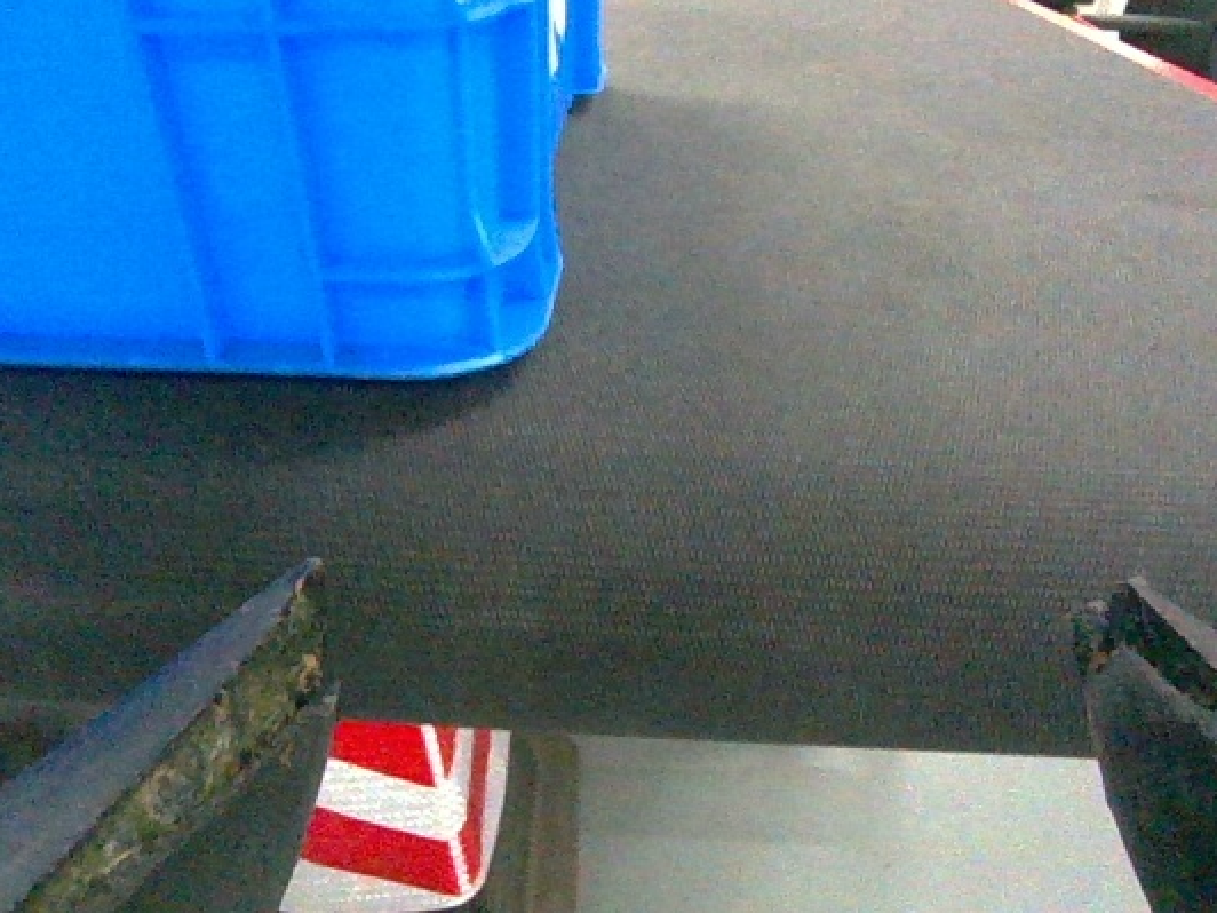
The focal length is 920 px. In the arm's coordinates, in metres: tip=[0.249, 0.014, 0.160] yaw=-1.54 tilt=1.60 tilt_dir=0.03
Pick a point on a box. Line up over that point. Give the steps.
Box: at (213, 90)
Going straight down, the gripper lands at: (679, 877)
Error right in the image ≈ -0.094 m
Error up in the image ≈ 0.115 m
Image right, in the arm's axes = (cos(yaw), sin(yaw)) = (cos(-1.54), sin(-1.54)) = (0.031, -1.000)
Image up, in the arm's axes = (-sin(yaw), cos(yaw)) = (1.000, 0.031)
Move = error right × image right + error up × image up = -0.094 × (0.031, -1.000) + 0.115 × (1.000, 0.031) = (0.112, 0.098) m
Goal = tip + move = (0.249, 0.014) + (0.112, 0.098) = (0.361, 0.112) m
Distance to move = √(0.112² + 0.098²) = 0.149 m
Lined up already (within 0.02 m)? 0.149 ≥ 0.02, so no
